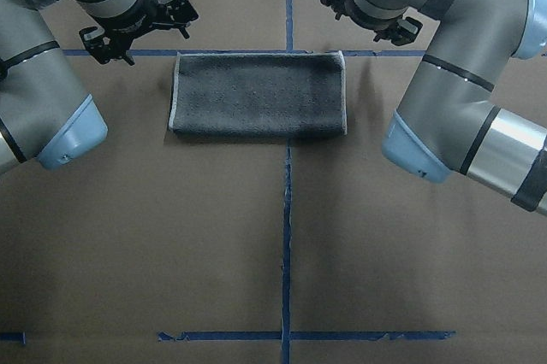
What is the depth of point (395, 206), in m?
0.82
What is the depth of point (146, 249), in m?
0.79
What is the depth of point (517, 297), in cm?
77.3
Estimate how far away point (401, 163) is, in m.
0.57
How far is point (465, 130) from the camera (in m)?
0.56
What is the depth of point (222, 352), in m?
0.74
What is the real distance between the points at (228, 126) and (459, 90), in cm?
37.7
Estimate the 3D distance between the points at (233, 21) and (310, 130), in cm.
21.8
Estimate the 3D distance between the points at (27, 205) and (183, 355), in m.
0.30
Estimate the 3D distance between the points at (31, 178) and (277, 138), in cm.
34.3
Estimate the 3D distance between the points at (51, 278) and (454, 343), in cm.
52.5
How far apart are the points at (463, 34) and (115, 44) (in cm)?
46.6
